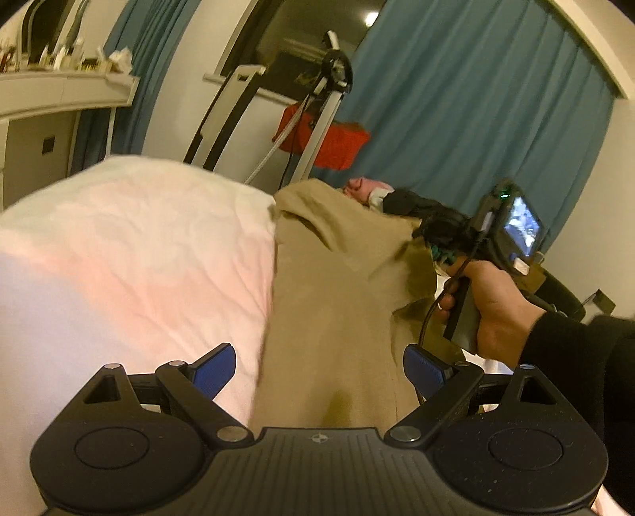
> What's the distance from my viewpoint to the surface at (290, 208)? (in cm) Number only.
40.6
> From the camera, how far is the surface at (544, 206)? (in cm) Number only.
155.0
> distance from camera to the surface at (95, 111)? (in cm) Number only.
111.4
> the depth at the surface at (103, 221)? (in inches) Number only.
10.2
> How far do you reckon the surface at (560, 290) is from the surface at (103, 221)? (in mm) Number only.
2022
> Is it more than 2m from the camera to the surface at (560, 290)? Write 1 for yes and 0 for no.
0
